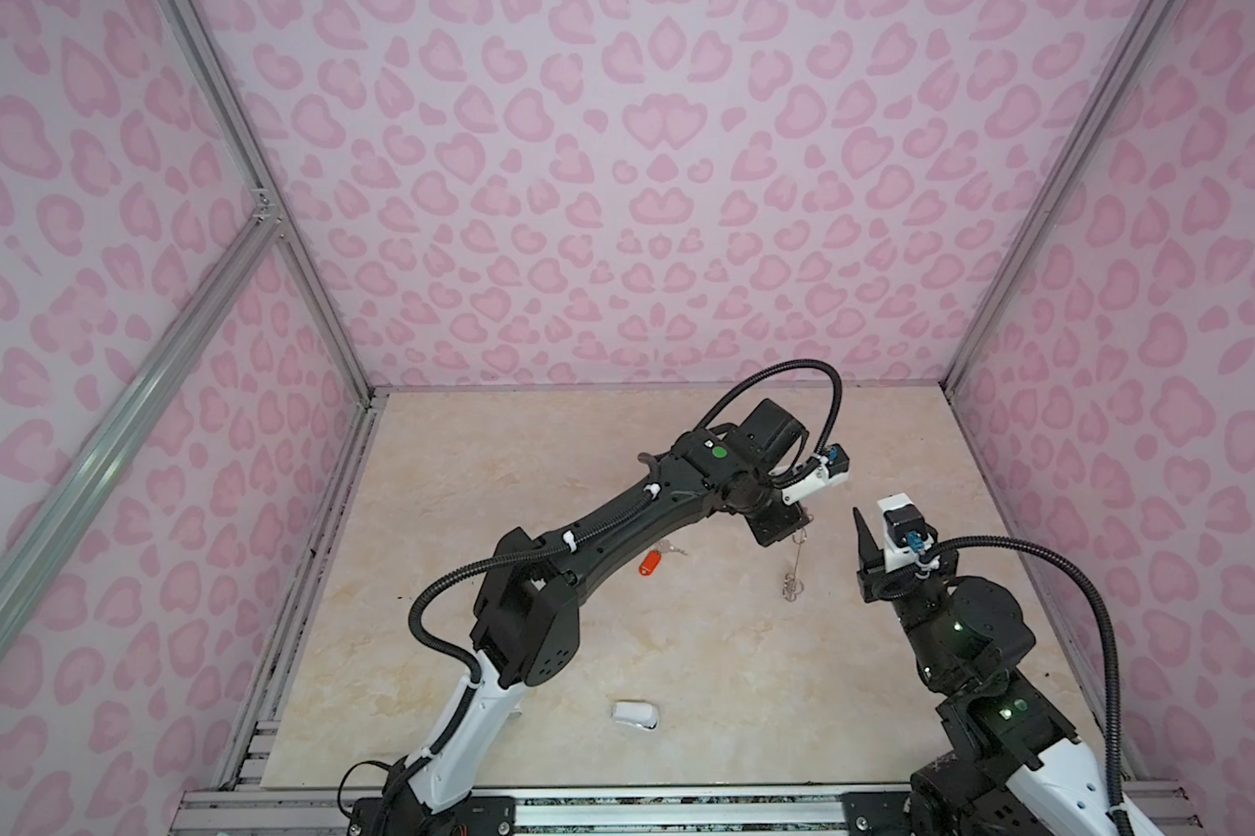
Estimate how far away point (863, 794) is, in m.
0.77
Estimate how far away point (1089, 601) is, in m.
0.52
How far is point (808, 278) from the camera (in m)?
1.07
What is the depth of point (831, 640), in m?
0.91
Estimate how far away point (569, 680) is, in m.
0.87
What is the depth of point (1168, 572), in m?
0.79
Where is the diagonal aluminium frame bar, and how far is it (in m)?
(242, 255), 0.855 m
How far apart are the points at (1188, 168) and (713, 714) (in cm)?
90.4
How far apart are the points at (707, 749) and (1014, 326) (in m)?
0.88
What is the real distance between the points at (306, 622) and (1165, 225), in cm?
130.6
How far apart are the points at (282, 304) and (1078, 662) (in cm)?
135.9
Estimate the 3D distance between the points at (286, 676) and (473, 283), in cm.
68.2
